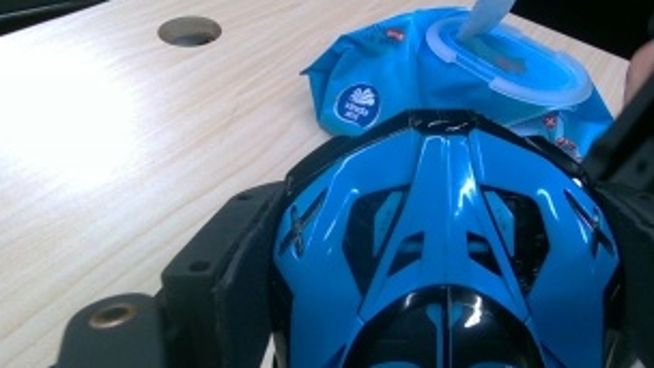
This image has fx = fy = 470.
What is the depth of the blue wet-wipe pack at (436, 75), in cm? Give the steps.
True size ≈ 17.3 cm
Edges: (316, 63), (596, 91)
Apparent size = √((596 − 316)² + (91 − 63)²) = 281 px
Distance = focal length × true size ÷ apparent size = 470 × 17.3 ÷ 281 = 28.9 cm
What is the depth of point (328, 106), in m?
0.311
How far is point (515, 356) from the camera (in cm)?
7.2
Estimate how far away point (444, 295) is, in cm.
7.4
